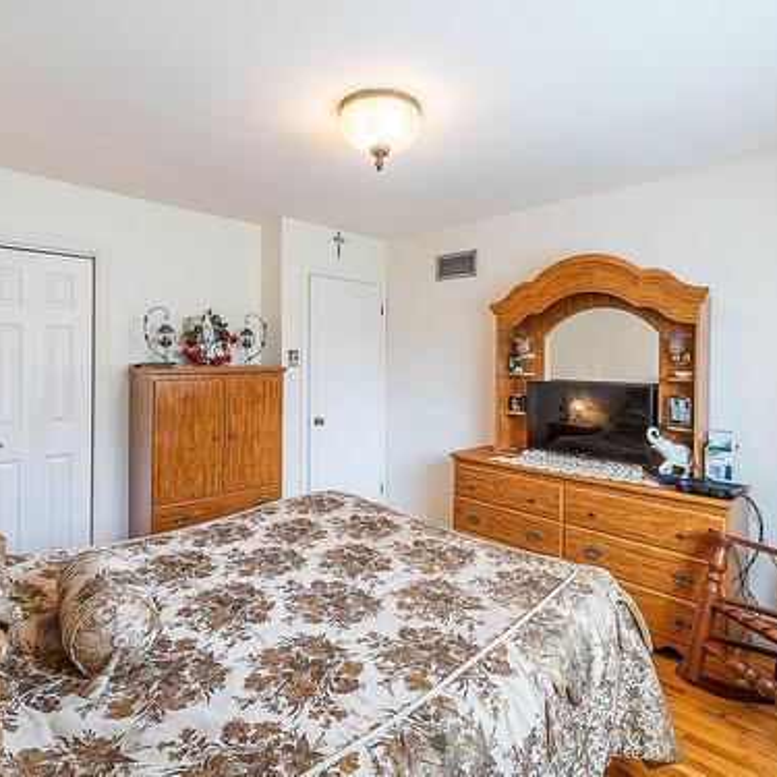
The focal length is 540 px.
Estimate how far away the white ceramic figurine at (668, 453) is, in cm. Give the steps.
Edges: (654, 426), (671, 475)
Actual size ≈ 27.0 cm
Size in pixels = √((671 - 654)² + (475 - 426)²) = 52 px
Depth = focal length × actual size / size in pixels = 540 × 27.0 / 52 = 280.4 cm
